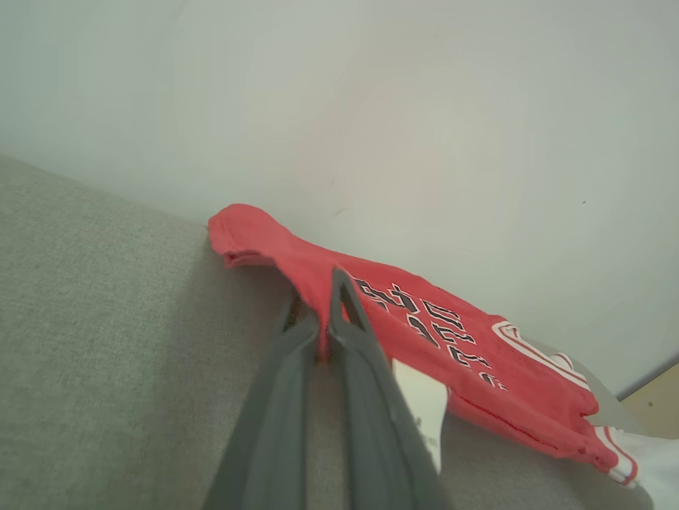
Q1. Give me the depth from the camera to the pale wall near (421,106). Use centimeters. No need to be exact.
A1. 44 centimeters

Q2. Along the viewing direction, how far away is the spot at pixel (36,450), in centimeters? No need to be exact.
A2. 10 centimeters

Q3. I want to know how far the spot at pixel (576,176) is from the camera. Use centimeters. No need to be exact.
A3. 57 centimeters

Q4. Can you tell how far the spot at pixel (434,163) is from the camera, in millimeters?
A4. 490 millimeters

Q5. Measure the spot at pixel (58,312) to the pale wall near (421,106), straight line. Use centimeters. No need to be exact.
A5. 43 centimeters

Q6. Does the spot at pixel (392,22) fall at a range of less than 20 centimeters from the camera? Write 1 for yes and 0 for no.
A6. 0

